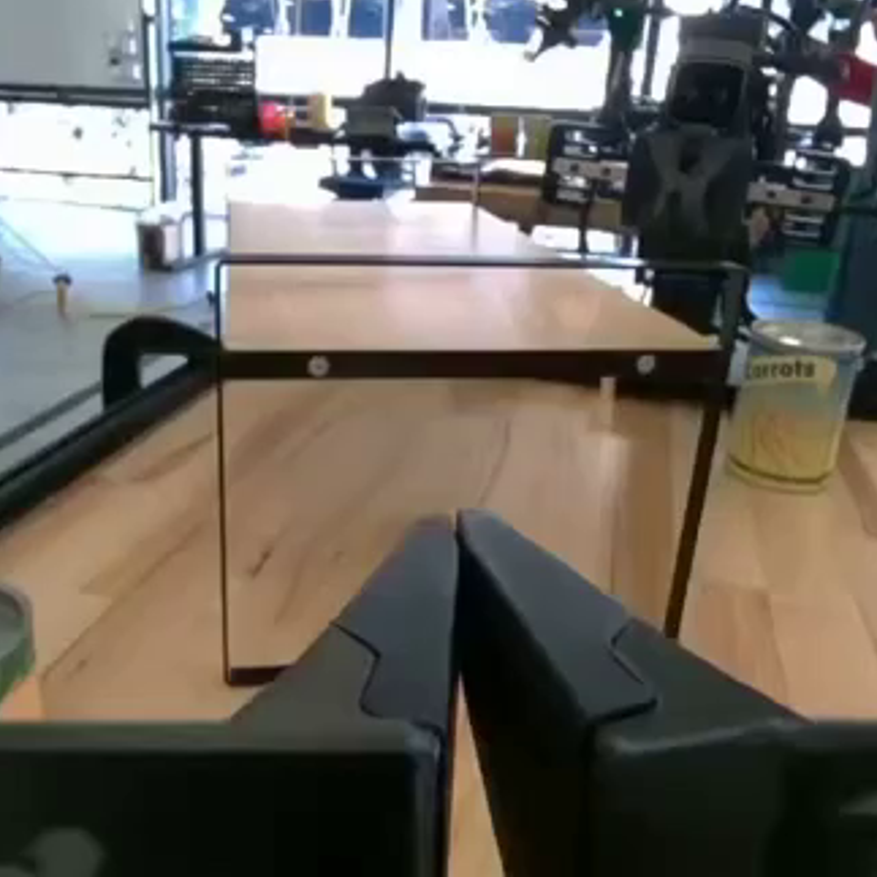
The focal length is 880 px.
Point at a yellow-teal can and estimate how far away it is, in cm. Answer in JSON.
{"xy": [805, 351], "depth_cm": 55.1}
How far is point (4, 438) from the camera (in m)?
2.696
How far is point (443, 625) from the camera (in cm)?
7.4
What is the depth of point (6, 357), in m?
3.391
